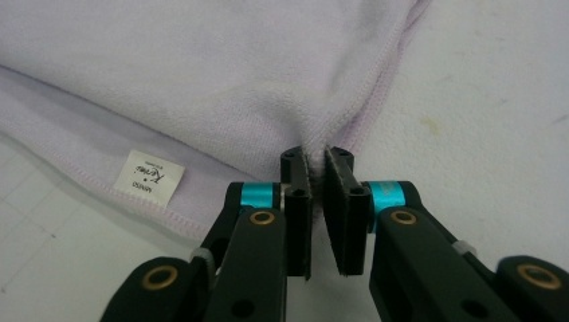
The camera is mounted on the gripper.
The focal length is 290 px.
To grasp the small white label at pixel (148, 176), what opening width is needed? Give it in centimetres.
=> 2.1 cm.
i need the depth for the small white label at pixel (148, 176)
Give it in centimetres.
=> 13.2 cm.
